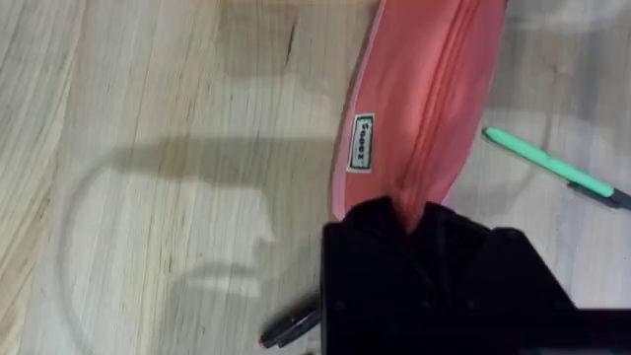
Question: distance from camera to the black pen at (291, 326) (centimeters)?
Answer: Estimated at 24.3 cm.

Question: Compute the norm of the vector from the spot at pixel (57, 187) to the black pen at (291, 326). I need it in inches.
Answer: 7.0 in

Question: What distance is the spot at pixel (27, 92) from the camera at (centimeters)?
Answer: It's roughly 23.4 cm from the lens.

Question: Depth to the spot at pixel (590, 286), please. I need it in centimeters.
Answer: Looks like 28.4 cm.

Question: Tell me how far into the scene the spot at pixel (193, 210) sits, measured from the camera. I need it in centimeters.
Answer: The depth is 24.5 cm.

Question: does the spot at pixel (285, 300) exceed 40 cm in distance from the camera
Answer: No

